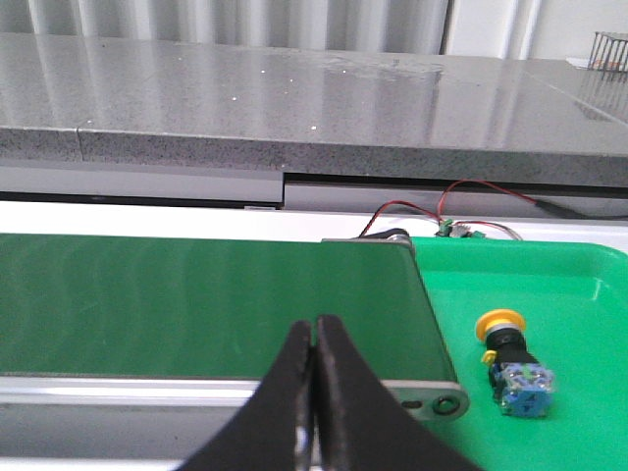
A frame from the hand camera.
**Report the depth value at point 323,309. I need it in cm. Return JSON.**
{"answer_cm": 33.1}

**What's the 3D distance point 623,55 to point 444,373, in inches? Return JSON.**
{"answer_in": 41.2}

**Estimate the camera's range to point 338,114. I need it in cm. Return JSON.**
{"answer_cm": 64.1}

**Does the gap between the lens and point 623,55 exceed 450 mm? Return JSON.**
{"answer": true}

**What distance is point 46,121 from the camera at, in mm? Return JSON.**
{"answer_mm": 557}

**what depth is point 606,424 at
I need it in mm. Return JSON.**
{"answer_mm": 337}

